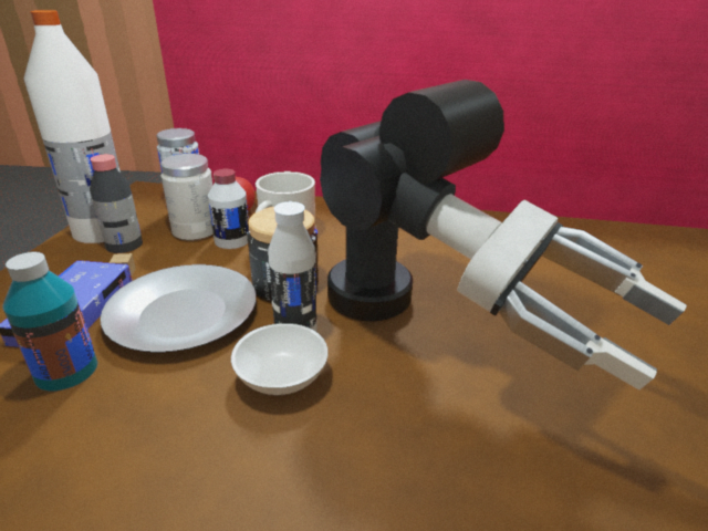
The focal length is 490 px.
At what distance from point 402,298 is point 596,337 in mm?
247

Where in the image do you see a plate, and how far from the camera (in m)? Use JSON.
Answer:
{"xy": [178, 308], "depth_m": 0.605}

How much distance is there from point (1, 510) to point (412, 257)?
0.539 m

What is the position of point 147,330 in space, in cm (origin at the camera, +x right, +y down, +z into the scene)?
(-23.7, 7.4, 56.7)

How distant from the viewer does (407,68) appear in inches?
38.12

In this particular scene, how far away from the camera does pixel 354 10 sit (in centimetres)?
93.3

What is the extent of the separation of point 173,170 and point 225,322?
262 millimetres

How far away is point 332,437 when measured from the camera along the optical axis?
0.447m

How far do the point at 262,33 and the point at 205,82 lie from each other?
0.549 feet

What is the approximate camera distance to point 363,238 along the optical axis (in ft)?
1.841

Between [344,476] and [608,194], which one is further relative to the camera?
[608,194]

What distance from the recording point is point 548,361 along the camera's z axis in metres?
0.540

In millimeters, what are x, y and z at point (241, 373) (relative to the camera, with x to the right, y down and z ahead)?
(-111, 107, 490)

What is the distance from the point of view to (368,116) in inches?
40.50

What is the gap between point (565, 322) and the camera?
0.392m

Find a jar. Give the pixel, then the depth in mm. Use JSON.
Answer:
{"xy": [188, 196], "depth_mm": 718}

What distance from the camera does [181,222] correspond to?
0.740 m

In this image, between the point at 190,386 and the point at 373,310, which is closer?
the point at 190,386

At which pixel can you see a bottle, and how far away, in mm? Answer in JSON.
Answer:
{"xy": [292, 269], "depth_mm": 508}
